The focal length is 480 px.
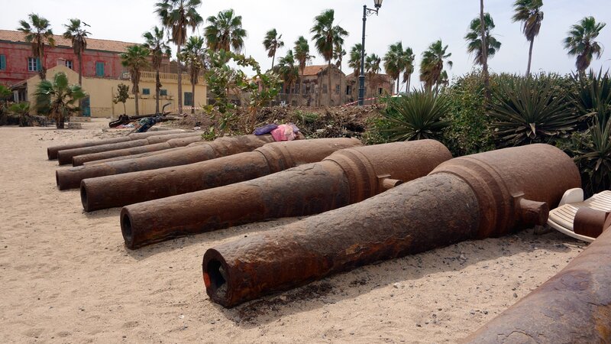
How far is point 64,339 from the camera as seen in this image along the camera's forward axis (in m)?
3.39

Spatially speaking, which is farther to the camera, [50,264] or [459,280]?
[50,264]

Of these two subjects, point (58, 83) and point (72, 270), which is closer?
point (72, 270)

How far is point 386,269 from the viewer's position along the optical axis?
421 cm

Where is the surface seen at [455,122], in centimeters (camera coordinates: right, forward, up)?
(271, 870, 89)

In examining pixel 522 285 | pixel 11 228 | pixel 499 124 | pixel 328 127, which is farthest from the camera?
pixel 328 127

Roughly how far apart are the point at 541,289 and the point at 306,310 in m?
1.71

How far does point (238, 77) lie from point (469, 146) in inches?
244

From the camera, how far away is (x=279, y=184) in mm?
5699

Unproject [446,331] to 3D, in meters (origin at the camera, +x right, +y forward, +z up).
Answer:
(0.92, 3.15, -1.04)

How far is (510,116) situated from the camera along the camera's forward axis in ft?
25.2

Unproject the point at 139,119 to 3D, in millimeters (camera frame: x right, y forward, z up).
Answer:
(-9892, 28672, 3116)

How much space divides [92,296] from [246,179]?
3219 millimetres

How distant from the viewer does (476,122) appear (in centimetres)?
834

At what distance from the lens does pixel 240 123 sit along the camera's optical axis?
1227cm

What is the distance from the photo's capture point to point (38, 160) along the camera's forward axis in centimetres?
1440

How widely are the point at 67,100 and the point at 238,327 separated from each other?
30198 mm

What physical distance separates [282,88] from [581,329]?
49.9 meters

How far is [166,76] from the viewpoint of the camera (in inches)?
1697

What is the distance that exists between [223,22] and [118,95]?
38.2ft

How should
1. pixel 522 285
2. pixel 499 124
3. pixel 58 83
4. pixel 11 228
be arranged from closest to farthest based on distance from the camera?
1. pixel 522 285
2. pixel 11 228
3. pixel 499 124
4. pixel 58 83

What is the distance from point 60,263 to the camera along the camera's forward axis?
5.10 meters
